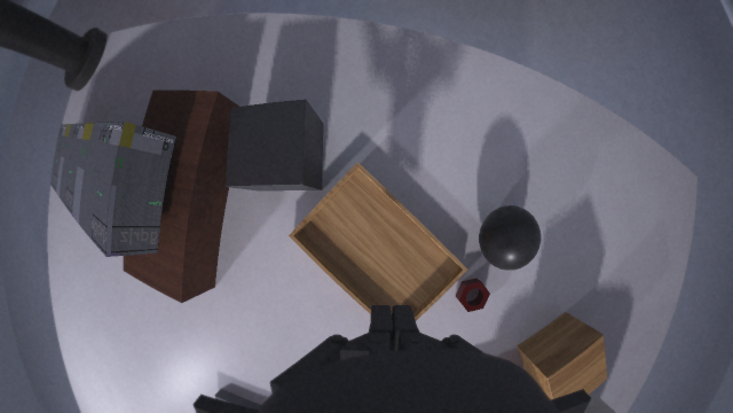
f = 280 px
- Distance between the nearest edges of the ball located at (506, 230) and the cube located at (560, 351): 70 millimetres
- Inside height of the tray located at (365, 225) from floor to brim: 9 millimetres
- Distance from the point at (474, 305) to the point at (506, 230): 59 millimetres
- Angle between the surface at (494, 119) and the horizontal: 0°
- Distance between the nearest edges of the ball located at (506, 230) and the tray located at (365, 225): 13 millimetres
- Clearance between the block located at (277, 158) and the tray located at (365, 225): 6 millimetres
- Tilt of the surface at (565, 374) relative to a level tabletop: 1°
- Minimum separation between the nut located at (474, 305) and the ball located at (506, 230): 14 millimetres
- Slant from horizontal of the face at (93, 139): 13°
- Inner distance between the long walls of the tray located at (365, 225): 59 millimetres
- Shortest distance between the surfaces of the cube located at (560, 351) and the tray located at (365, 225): 83 millimetres
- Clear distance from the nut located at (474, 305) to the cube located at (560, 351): 54 millimetres
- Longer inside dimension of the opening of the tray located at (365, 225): 92 millimetres
